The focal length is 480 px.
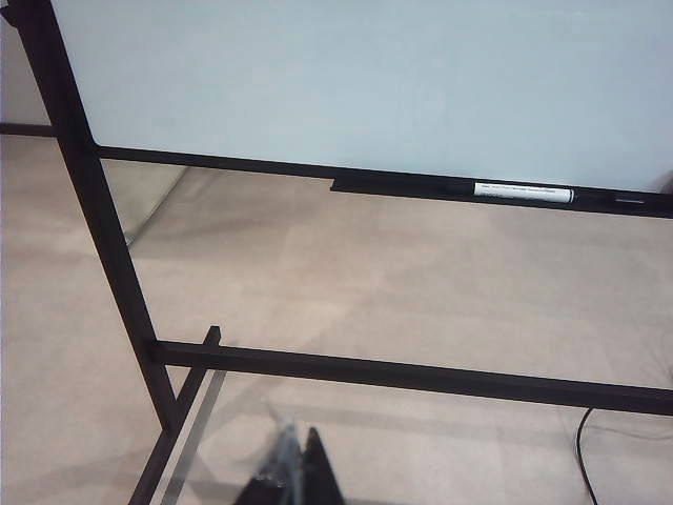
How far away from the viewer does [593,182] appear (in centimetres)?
53.9

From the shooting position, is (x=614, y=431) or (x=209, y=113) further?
(x=614, y=431)

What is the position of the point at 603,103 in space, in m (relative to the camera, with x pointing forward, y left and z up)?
(0.487, -0.261, 0.152)

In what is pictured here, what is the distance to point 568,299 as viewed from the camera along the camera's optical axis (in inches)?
55.46

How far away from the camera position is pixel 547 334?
1297 millimetres

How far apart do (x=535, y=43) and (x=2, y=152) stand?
241.1cm

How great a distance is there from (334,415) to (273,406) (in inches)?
5.66

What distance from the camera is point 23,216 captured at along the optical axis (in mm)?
1737

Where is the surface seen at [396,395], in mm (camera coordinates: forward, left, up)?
(1138, -122, -337)

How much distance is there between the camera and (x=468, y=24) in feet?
1.50

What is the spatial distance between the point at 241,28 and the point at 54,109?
244 mm

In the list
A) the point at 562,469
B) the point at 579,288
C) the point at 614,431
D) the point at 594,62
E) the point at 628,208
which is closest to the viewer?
the point at 594,62

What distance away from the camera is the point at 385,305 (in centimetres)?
138.0

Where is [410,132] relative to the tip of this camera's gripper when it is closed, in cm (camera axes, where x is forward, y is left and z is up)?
(43.4, -8.1, 17.3)

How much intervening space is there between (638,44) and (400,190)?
0.873ft

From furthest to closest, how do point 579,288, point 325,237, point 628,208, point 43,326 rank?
1. point 325,237
2. point 579,288
3. point 43,326
4. point 628,208

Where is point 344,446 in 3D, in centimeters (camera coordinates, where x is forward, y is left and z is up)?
(103.4, 0.3, -41.7)

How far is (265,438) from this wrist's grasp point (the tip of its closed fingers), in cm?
103.6

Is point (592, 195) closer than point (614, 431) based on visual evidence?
Yes

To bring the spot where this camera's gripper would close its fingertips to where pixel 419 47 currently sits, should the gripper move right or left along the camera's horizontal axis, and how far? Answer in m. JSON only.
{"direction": "right", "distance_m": 0.082}

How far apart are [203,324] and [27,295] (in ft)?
1.81

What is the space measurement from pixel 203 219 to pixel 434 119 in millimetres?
1353

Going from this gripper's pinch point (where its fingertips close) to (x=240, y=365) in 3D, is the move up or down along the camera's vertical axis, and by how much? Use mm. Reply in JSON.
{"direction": "down", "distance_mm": 153}

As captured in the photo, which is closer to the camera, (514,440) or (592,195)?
(592,195)

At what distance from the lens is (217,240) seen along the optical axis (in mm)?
1625

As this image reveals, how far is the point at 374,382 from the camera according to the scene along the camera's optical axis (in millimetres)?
791

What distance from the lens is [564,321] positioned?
133.7cm
